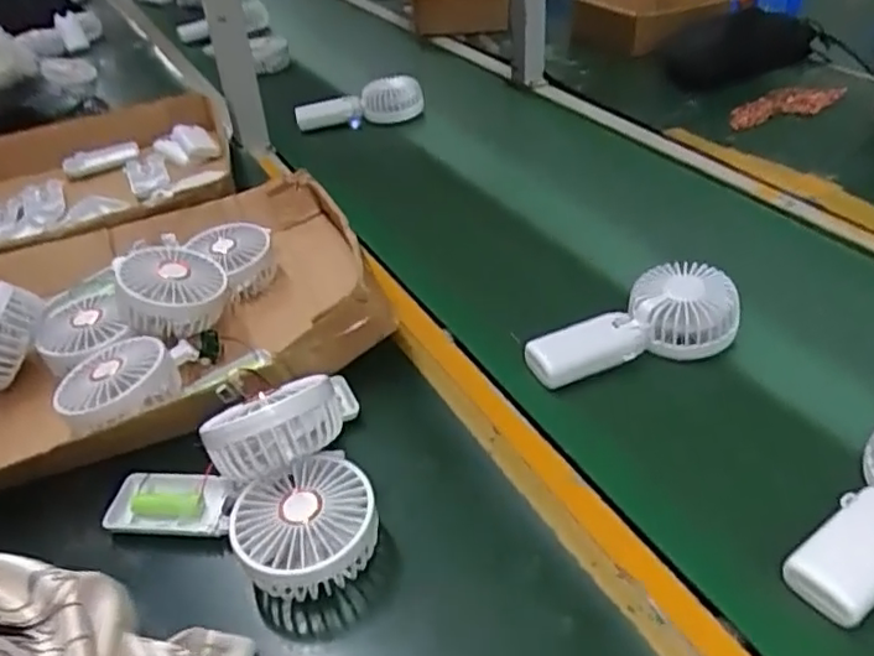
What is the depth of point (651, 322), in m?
0.566
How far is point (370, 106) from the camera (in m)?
0.988
